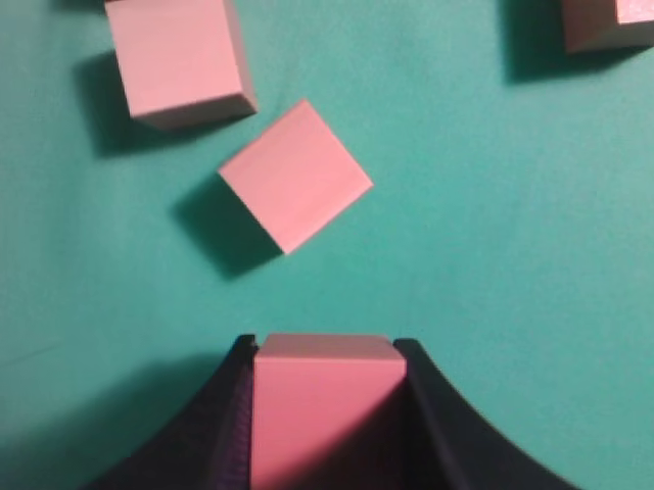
| direct distance the surface at x=216, y=462–the surface at x=183, y=127 | 11.4cm |
| distance between the surface at x=152, y=405 and the surface at x=600, y=83 | 17.9cm |
| estimated 3D distance, the surface at x=252, y=253 to the surface at x=234, y=97 | 5.2cm |
